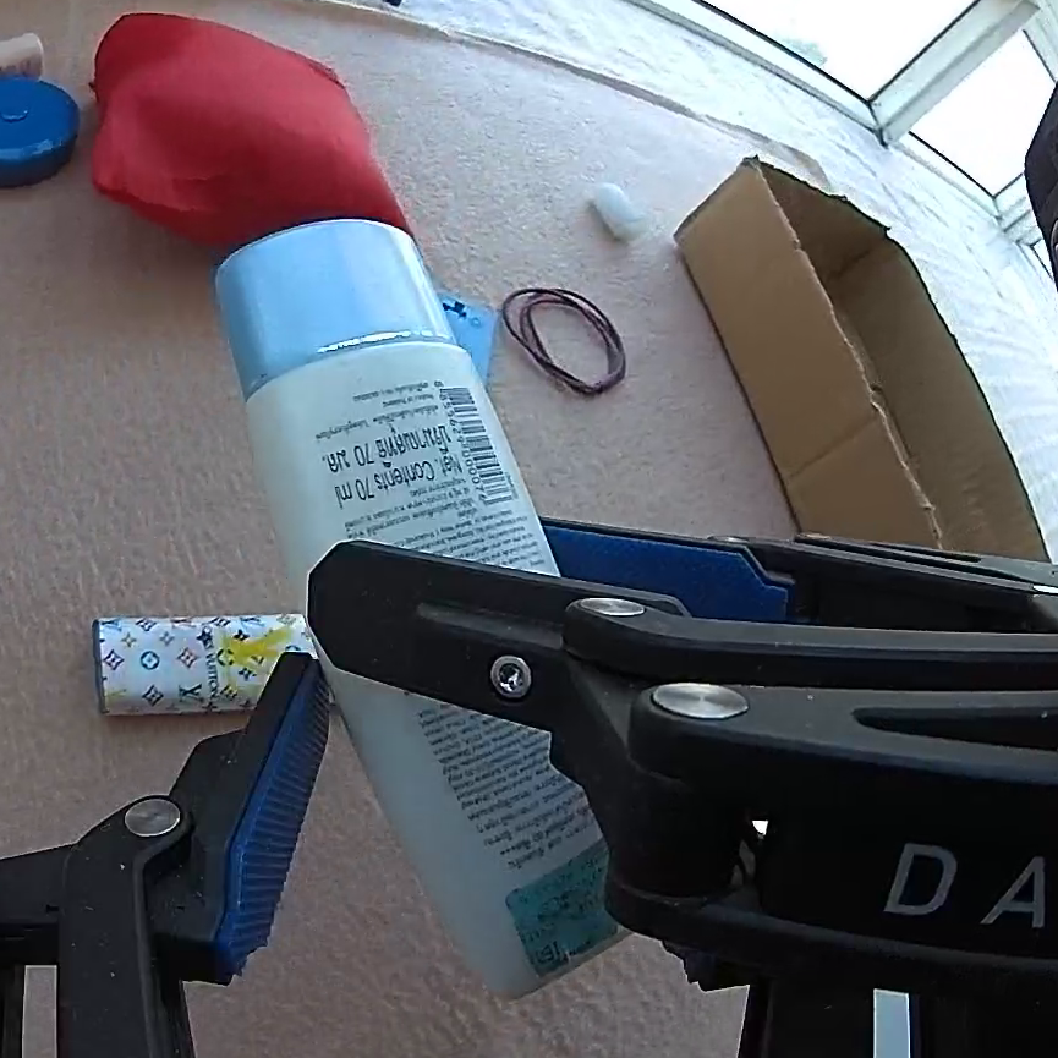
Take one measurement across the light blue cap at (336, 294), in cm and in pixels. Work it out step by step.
Actual size ~ 3.8 cm
Opposite edges: (223, 324), (425, 271)
Size in the image = sqrt((425 - 223)**2 + (324 - 271)**2) = 209 px
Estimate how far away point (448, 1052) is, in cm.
14.9
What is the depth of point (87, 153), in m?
0.224
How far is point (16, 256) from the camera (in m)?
0.194
